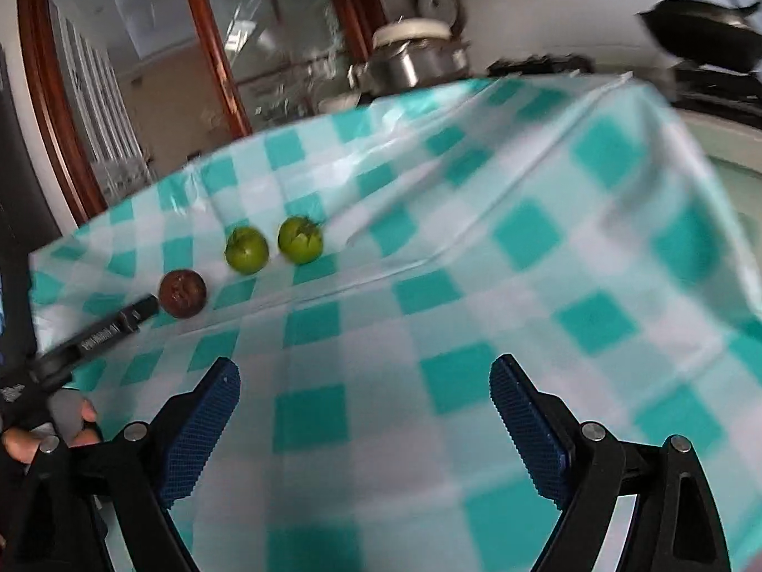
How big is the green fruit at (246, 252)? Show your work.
True size ≈ 6.5 cm
Opposite edges: (246, 226), (246, 274)
Size in pixels = 274 − 226 = 48 px
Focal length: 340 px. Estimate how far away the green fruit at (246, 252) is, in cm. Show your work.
Distance from the camera = focal length × true size ÷ size in pixels = 340 × 6.5 ÷ 48 = 46.0 cm
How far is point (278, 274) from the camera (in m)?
0.438
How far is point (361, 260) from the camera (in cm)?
40.8
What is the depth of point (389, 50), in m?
0.913
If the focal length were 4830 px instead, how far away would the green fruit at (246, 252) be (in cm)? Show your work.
Distance from the camera = focal length × true size ÷ size in pixels = 4830 × 6.5 ÷ 48 = 654.1 cm
